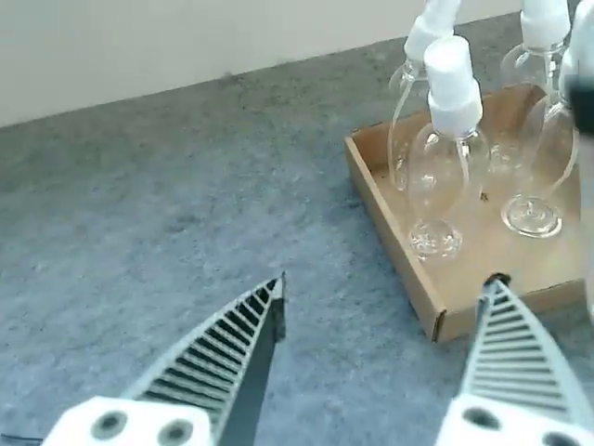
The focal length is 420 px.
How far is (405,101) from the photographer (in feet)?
0.849

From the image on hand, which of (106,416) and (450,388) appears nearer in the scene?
(106,416)

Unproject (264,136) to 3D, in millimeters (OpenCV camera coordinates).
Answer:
(-29, -79, 383)

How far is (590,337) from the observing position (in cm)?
23.0

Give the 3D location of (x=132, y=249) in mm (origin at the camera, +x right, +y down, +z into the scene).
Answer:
(-126, 20, 322)

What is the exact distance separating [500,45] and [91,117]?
42.3cm

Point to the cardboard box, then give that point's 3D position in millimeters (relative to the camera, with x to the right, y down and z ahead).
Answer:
(395, 237), at (57, 8, 240)

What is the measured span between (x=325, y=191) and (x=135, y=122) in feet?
0.739

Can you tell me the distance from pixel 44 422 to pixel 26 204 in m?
0.205

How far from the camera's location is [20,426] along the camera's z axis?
0.249m

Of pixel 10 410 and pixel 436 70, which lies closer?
pixel 436 70

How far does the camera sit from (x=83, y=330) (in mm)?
284

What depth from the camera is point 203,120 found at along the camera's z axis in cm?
41.1

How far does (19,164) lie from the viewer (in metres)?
0.412

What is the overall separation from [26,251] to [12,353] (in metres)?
0.090

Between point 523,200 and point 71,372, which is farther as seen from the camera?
point 523,200

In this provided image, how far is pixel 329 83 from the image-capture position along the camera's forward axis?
41.8 centimetres

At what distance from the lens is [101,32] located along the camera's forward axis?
0.407 metres
